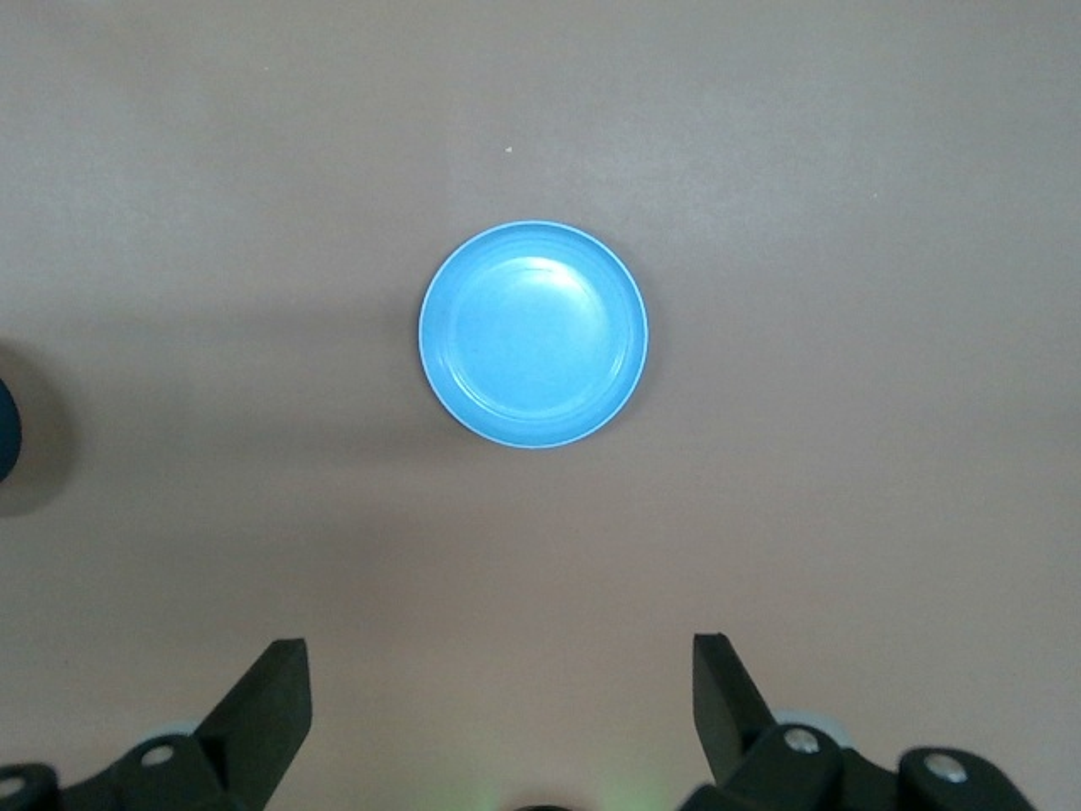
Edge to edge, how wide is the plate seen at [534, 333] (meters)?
Something like 0.197 meters.
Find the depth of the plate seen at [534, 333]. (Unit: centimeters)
57.7 centimeters, roughly.
